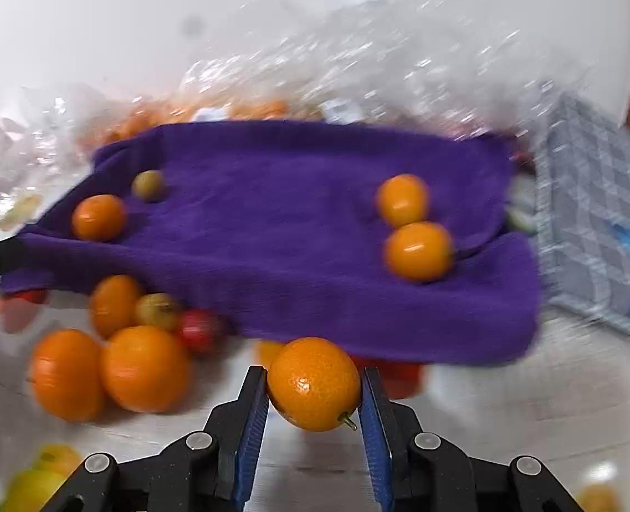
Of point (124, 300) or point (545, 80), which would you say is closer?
point (124, 300)

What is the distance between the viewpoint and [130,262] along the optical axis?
160 mm

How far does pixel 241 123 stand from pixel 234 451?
12.13 inches

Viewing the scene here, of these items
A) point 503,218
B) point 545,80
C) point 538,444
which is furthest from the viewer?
point 545,80

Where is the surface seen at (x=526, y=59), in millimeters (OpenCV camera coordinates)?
(196, -191, 236)

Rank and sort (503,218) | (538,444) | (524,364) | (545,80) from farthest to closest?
(545,80) > (503,218) > (524,364) > (538,444)

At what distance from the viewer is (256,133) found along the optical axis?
1.034 ft

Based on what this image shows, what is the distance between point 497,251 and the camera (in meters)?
0.175

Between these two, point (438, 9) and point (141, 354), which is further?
point (438, 9)

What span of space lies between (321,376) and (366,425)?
0.069 ft

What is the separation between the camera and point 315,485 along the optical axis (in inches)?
4.23

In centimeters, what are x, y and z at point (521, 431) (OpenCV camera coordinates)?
(9.3, 7.5, 11.7)

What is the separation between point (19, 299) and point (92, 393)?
14.6 cm

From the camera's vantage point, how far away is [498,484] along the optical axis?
2.35 inches

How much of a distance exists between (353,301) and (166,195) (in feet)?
0.682

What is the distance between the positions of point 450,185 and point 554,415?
196 millimetres

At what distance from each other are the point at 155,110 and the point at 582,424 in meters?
0.543

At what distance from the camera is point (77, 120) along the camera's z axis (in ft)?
1.088

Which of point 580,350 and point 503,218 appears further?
point 503,218

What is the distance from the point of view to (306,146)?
1.012 feet

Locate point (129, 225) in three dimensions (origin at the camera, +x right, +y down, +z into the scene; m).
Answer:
(-0.144, -0.027, 0.239)

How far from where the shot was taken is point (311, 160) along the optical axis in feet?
0.993

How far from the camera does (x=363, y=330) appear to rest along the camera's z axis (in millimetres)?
144
